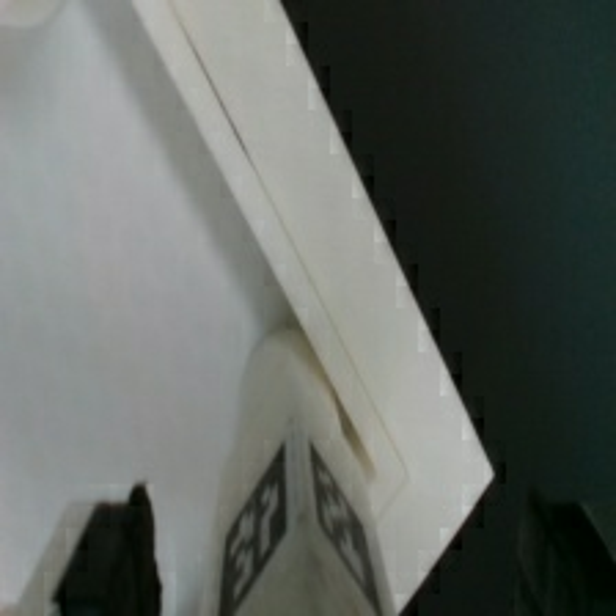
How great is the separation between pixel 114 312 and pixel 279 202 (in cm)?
6.4

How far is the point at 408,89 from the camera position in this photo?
144 millimetres

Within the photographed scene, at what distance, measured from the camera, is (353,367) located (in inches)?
5.05

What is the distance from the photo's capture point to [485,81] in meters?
0.146

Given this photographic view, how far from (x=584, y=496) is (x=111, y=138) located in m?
0.193

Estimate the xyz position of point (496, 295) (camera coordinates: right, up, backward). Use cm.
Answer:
(6.7, 0.2, -15.9)

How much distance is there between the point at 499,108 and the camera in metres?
0.148

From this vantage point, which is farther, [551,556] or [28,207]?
[28,207]

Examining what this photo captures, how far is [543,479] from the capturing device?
174 mm

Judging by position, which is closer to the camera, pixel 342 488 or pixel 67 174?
pixel 342 488

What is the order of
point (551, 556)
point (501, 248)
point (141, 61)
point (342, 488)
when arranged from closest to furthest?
point (551, 556) → point (342, 488) → point (141, 61) → point (501, 248)

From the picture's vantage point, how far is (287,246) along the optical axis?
0.395ft

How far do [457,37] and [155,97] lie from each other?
9.8cm

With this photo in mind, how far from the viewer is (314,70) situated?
0.458ft

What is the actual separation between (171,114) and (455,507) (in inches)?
4.48

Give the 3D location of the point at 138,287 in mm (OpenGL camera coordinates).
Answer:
(-57, 3, -144)

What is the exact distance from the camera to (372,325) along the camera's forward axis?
0.127 meters

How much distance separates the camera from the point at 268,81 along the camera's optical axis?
11.3 centimetres

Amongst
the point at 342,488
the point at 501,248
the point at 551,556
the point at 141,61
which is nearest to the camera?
the point at 551,556

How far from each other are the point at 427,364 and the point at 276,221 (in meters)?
0.051

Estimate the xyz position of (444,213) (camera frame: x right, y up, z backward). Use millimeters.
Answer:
(46, 18, -152)

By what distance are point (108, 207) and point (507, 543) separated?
0.165m

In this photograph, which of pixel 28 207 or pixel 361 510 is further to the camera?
pixel 28 207
